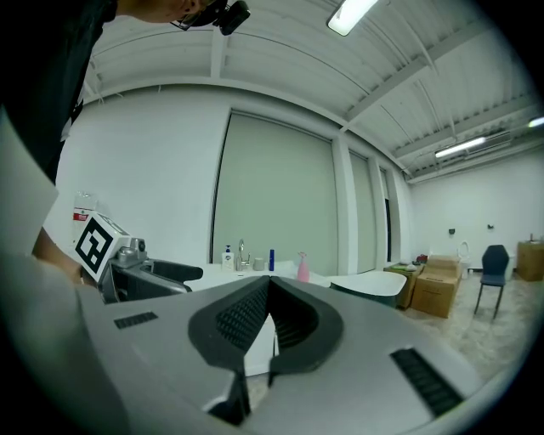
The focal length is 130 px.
The depth at the spray bottle at x=302, y=267 is 2.7 ft.
By my estimate, the surface at x=337, y=239 is 5.3 ft from the camera.
From the lens, the surface at x=161, y=182 is about 2.8 ft away.
